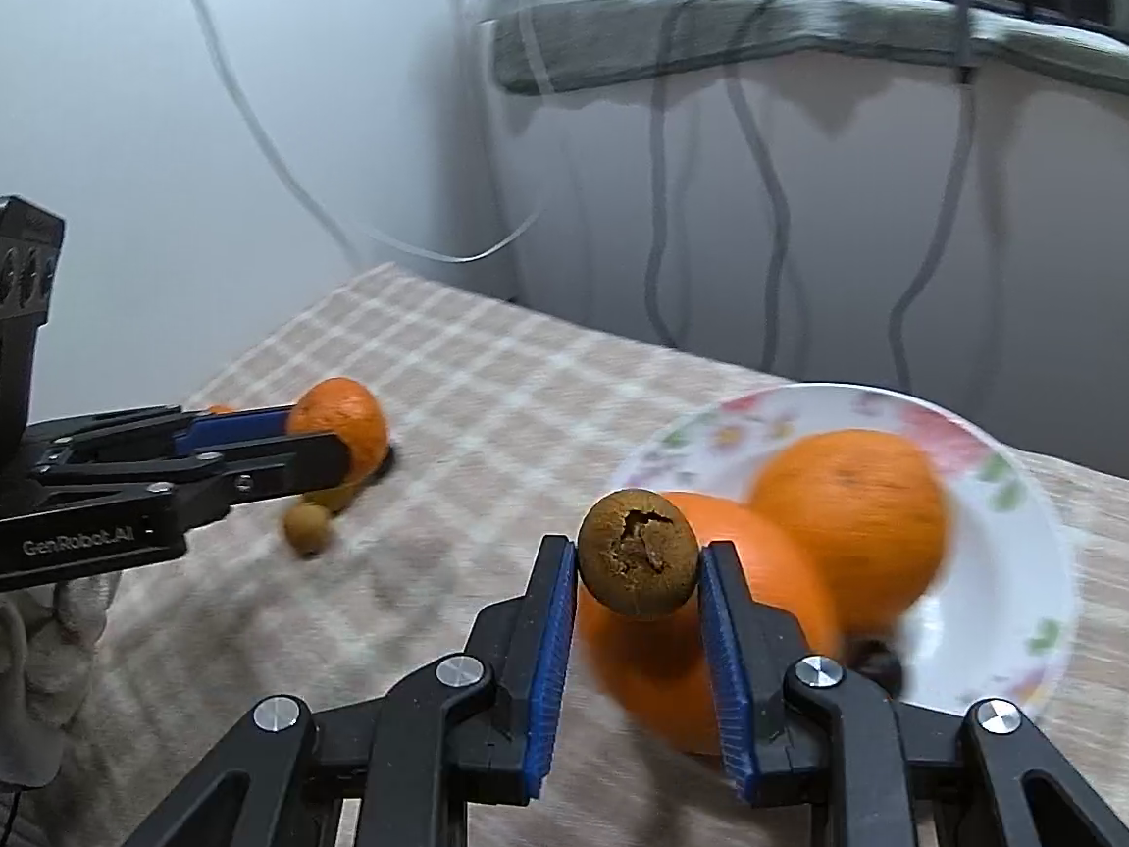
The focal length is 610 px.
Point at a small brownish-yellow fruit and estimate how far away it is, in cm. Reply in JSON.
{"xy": [634, 539], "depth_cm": 11.4}
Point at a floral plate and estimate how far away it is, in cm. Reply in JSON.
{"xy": [994, 627], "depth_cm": 17.3}
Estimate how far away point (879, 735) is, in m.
0.063
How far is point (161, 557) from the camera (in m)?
0.113
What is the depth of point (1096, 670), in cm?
16.4
